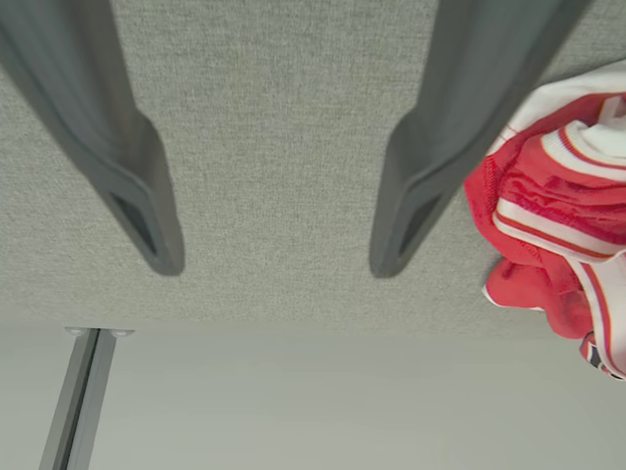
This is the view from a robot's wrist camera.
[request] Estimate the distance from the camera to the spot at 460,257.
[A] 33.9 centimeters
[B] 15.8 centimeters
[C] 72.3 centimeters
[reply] [A]
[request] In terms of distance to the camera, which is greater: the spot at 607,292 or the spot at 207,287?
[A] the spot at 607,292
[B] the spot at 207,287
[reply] [B]
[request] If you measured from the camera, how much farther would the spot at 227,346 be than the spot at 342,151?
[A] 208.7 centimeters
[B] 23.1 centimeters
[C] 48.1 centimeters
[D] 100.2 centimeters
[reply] [C]
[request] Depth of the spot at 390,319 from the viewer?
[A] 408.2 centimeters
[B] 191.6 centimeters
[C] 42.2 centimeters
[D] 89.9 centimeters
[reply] [C]
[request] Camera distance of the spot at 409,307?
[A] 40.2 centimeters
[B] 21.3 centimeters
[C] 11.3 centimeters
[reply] [A]
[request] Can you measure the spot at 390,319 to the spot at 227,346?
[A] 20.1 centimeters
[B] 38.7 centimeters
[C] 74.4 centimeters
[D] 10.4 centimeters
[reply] [B]
